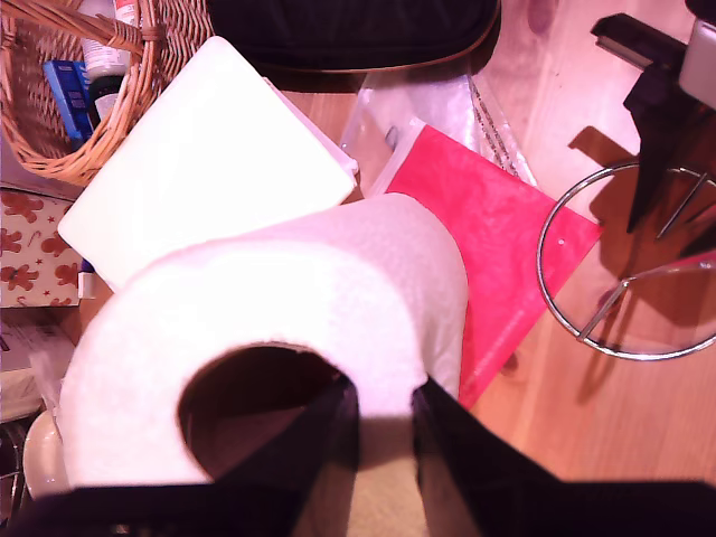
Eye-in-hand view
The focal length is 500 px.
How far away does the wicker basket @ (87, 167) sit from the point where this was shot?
40 centimetres.
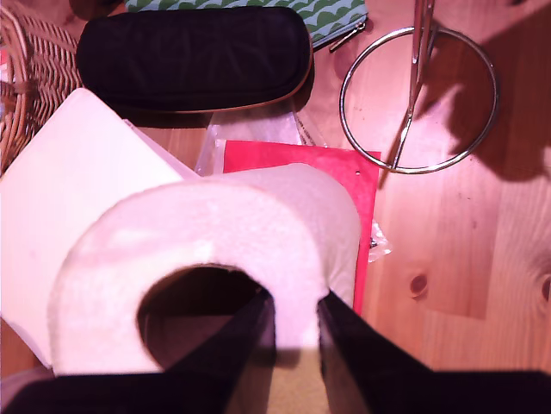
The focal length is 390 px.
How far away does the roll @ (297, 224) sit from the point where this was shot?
12 centimetres.
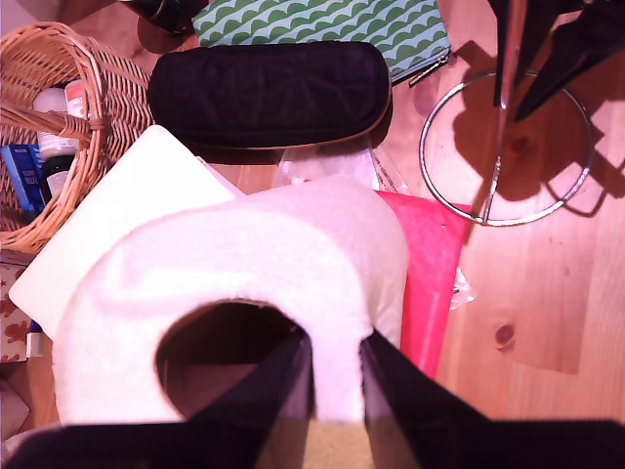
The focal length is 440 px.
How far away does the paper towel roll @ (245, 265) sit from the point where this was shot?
12 centimetres.
